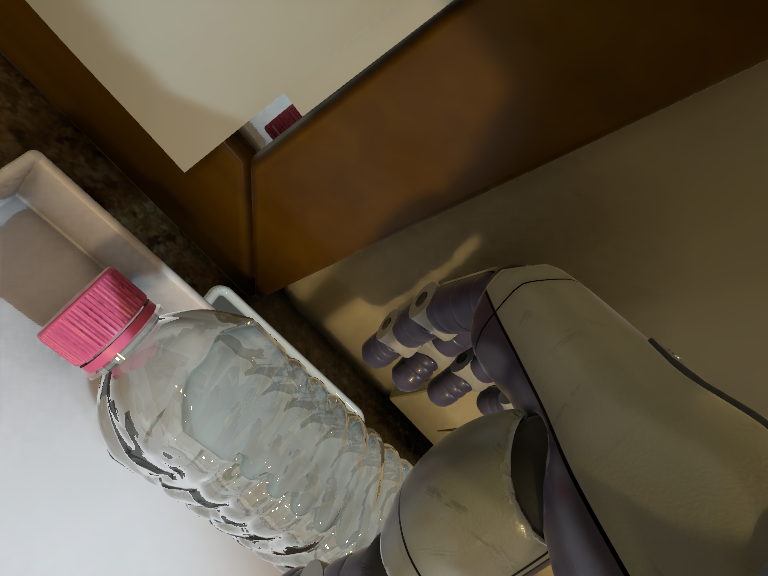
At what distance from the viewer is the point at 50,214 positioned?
19.3 centimetres

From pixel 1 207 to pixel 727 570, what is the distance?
0.23m

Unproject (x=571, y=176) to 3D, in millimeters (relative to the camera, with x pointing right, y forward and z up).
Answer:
(63, 174, 37)

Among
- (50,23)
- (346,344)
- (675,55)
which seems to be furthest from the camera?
(346,344)

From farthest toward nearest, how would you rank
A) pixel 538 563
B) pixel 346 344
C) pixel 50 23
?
1. pixel 346 344
2. pixel 50 23
3. pixel 538 563

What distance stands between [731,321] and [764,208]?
4.9 centimetres

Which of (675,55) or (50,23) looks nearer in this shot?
(675,55)

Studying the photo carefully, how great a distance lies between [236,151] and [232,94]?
2.7cm

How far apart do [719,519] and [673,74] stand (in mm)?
106

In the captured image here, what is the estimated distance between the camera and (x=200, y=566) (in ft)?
0.66

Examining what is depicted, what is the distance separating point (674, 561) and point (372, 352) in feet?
0.50

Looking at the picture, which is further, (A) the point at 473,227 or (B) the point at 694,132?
(A) the point at 473,227

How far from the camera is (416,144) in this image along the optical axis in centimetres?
16.4

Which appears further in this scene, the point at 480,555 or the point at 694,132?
the point at 694,132

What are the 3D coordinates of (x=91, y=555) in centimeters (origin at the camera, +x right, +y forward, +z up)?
(-9.9, 17.6, -9.1)

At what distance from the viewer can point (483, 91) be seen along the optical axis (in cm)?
14.5

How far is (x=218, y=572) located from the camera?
20.5 cm

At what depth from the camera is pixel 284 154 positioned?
0.606 ft

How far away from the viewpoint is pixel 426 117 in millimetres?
156

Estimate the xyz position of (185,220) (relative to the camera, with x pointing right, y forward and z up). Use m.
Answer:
(-0.087, 0.229, 0.030)

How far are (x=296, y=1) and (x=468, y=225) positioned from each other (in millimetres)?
98

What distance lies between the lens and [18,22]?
18.7cm

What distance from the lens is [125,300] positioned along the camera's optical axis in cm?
16.5
